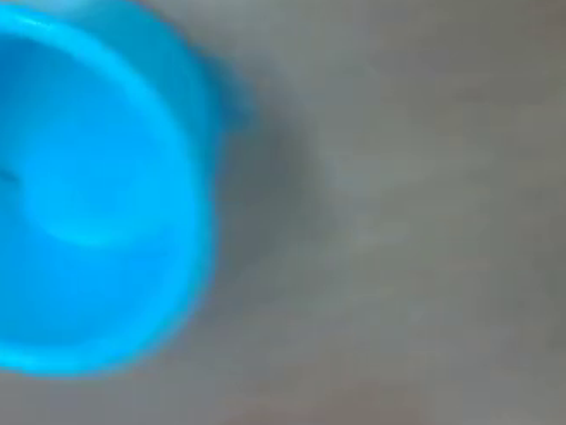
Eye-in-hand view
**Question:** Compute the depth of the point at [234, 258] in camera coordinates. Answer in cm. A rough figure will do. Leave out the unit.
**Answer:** 34

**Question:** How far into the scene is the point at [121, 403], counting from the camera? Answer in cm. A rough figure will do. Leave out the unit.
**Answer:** 37

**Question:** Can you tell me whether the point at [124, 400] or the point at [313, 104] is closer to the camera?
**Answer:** point at [313, 104]

